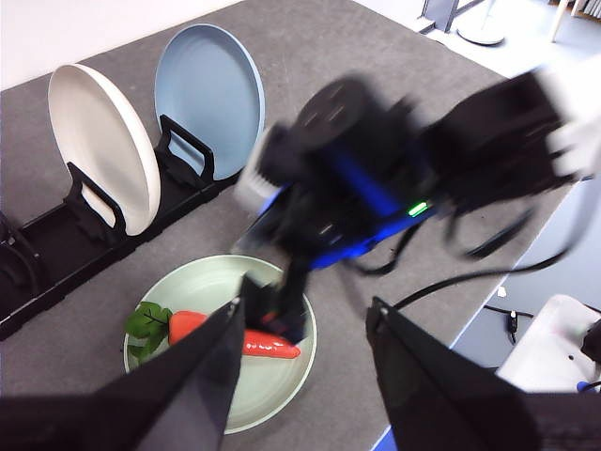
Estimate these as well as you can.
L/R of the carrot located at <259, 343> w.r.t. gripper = Left
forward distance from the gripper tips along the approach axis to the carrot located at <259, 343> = 271 millimetres
